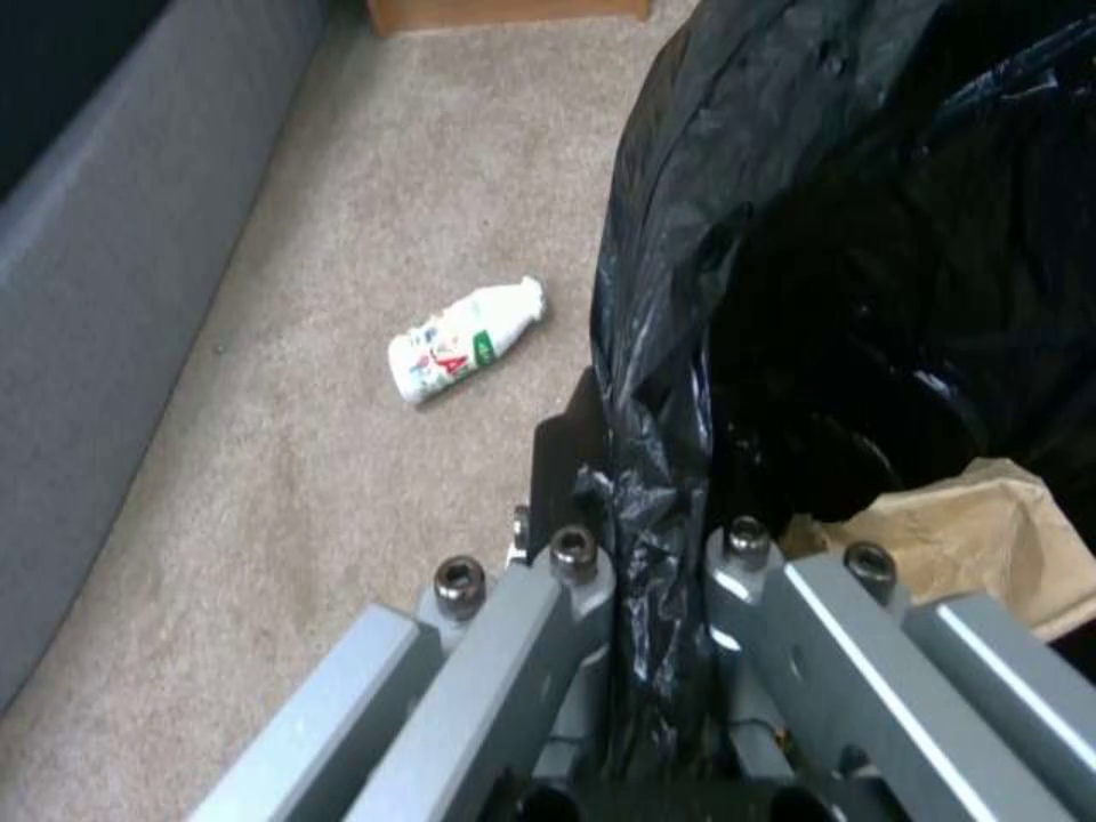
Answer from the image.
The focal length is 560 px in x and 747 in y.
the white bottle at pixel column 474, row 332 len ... 148 millimeters
